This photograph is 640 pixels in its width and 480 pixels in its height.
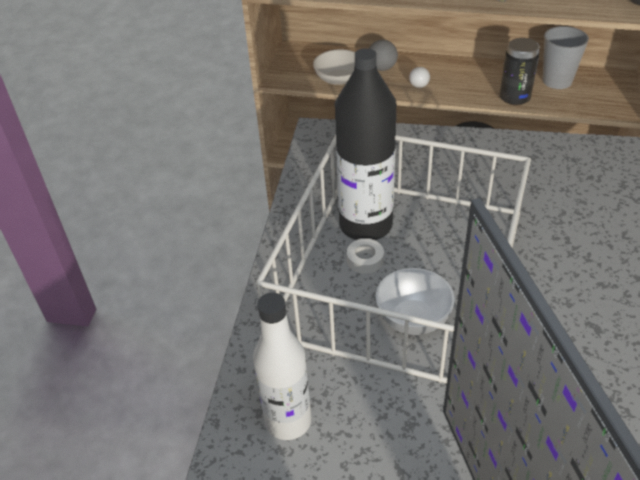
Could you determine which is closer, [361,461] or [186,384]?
[361,461]

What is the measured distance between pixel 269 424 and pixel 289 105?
3.583 ft

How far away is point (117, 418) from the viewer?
1729mm

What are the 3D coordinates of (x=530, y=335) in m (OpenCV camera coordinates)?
(0.151, 0.069, 0.518)

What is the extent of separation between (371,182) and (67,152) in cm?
172.4

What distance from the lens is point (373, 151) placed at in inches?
40.51

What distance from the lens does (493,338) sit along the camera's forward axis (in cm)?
59.3

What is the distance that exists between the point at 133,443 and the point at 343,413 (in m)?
0.91

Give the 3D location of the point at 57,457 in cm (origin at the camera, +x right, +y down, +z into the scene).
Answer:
(-60.4, 50.1, 166.3)

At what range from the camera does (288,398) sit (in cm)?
84.6

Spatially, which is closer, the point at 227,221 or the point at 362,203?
the point at 362,203

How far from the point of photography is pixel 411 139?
114.7 cm

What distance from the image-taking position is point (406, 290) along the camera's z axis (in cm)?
105.8

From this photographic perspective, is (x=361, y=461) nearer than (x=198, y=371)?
Yes

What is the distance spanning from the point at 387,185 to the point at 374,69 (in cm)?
19.0

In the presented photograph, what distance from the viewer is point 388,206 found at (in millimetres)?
1123

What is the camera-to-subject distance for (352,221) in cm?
113.3

